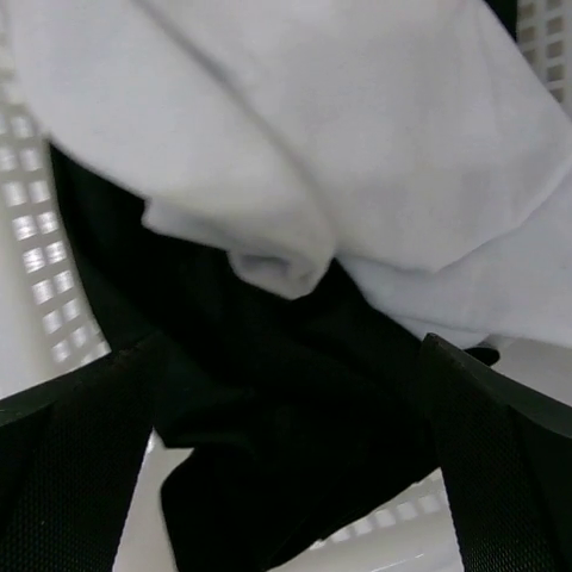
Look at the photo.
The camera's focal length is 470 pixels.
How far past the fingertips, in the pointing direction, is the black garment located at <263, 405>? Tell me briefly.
Roughly 1.5 cm.

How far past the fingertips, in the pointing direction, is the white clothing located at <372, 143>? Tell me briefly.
Roughly 6.5 cm.

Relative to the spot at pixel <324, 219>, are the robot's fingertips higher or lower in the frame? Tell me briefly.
In the frame, the robot's fingertips appear lower than the spot at pixel <324, 219>.

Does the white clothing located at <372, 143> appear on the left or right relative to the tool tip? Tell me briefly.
right

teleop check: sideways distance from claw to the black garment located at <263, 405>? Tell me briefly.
Probably 1.6 cm to the left.

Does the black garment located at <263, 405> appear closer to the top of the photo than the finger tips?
No.

